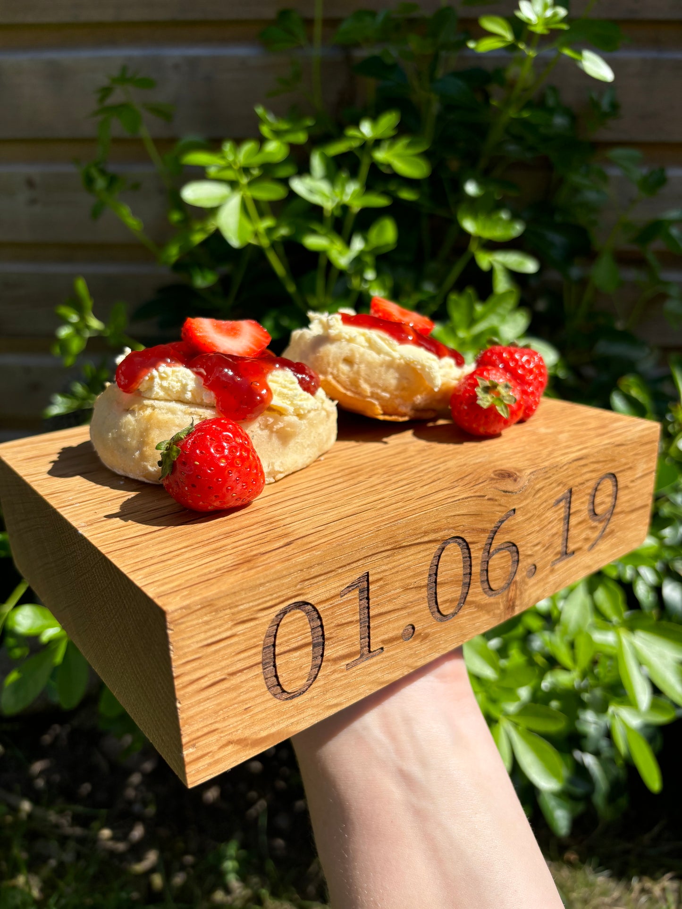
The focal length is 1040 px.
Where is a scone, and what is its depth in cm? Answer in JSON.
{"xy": [205, 396], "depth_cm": 29.5}
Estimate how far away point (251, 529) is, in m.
0.273
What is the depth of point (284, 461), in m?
0.303
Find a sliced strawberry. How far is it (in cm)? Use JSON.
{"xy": [225, 336], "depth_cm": 31.3}
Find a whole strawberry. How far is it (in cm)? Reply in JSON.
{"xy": [211, 466], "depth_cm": 26.8}
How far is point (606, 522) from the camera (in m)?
0.353
